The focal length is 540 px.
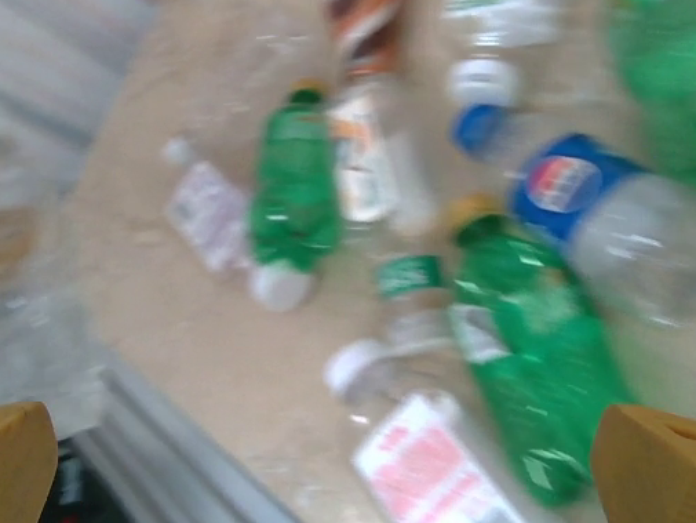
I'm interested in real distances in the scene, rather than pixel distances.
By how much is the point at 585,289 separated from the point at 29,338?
0.25m

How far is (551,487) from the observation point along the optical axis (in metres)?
0.23

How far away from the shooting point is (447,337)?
0.29m

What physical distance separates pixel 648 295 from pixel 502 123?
0.13 meters

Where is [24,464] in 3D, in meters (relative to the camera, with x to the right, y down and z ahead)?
(-0.052, 0.032, 0.085)

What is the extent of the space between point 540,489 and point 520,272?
0.327 feet

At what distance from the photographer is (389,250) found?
1.016ft

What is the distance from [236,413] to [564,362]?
24.0 centimetres

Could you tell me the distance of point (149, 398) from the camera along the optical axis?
1.506 ft

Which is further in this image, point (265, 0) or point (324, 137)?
point (265, 0)

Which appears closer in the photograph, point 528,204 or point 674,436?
point 674,436

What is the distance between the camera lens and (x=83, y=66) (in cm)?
66.5

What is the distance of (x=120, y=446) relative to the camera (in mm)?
463

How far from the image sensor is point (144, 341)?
479 millimetres

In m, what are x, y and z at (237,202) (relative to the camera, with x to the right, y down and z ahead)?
(-0.082, -0.044, 0.396)

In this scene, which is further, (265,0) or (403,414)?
(265,0)

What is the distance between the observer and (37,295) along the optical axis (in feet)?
0.79
